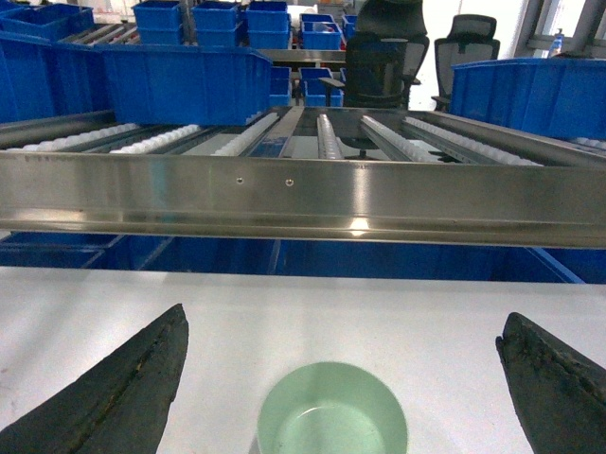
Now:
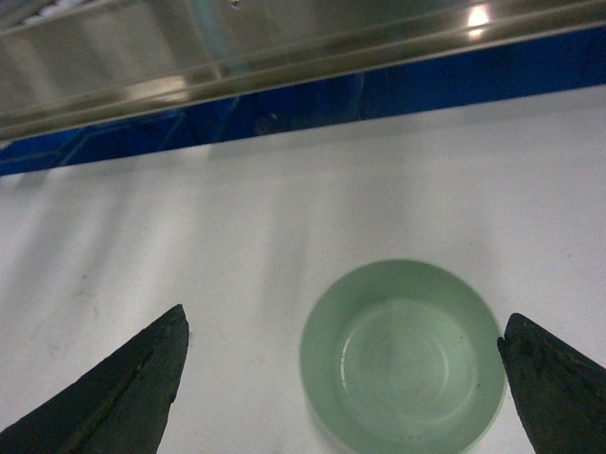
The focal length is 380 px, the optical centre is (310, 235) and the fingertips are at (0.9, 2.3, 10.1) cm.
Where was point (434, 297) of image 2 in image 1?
[355, 399]
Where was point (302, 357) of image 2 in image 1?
[258, 429]
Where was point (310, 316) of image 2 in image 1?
[266, 398]
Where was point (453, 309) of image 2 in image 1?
[368, 409]
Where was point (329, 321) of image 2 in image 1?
[277, 409]
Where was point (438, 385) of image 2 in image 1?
out of view
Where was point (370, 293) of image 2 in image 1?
[306, 392]
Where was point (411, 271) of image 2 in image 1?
[342, 374]
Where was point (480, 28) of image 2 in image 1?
[366, 231]
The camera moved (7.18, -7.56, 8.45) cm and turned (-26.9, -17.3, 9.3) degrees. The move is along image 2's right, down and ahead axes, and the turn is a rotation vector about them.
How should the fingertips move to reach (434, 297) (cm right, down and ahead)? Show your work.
Same point in image 1: (355, 399)
Lens distortion: small
Corrected for the turn = (355, 399) rotated by (26.9, 17.3, -9.3) degrees = (485, 198)
Disparity in y = 198 - 297 = -99 px
Pixels from centre = 198 - 235 = -37 px
Depth = (focal length × move down - pixels from centre × move ahead) / disparity = (380 × (-7.56) - (-37) × 8.45) / (-99) = (-2872.8 - (-312.65)) / (-99) = -2560.15 / (-99) = 25.9 cm
Right of the camera = (x - centre x) × depth / focal length = (434 - 310) × 25.9 / 380 = 8.5 cm
Down from the camera = (y - centre y) × depth / focal length = (297 - 235) × 25.9 / 380 = 4.2 cm
From the fingertips = (right, down, depth) - fingertips = (8.5, 4.2, 25.9) - (0.9, 2.3, 10.1) = (7.6, 1.9, 15.8) cm
Between the fingers? no
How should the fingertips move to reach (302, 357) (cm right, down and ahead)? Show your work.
Same point in image 1: (258, 429)
Lens distortion: small
Corrected for the turn = (258, 429) rotated by (26.9, 17.3, -9.3) degrees = (390, 233)
Disparity in y = 233 - 357 = -124 px
Pixels from centre = 233 - 235 = -2 px
Depth = (focal length × move down - pixels from centre × move ahead) / disparity = (380 × (-7.56) - (-2) × 8.45) / (-124) = (-2872.8 - (-16.9)) / (-124) = -2855.9 / (-124) = 23.0 cm
Right of the camera = (x - centre x) × depth / focal length = (302 - 310) × 23.0 / 380 = -0.5 cm
Down from the camera = (y - centre y) × depth / focal length = (357 - 235) × 23.0 / 380 = 7.4 cm
From the fingertips = (right, down, depth) - fingertips = (-0.5, 7.4, 23.0) - (0.9, 2.3, 10.1) = (-1.4, 5.1, 12.9) cm
Between the fingers? no
